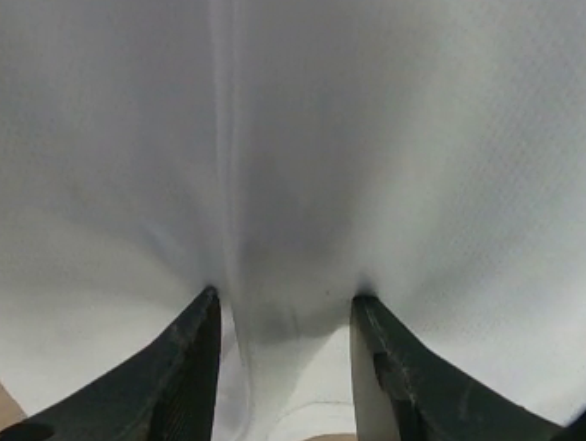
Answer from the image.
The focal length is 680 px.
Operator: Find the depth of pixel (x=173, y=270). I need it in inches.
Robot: Its depth is about 5.6 inches.
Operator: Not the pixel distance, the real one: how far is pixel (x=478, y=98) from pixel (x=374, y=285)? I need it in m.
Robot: Roughly 0.052 metres in a straight line.
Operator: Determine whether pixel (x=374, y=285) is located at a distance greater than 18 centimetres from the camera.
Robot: No.
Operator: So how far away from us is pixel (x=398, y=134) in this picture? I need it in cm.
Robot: The camera is 11.2 centimetres from pixel (x=398, y=134).
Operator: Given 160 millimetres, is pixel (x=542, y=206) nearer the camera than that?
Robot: Yes.
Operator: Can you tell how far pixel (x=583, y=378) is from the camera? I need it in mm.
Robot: I'd say 170 millimetres.
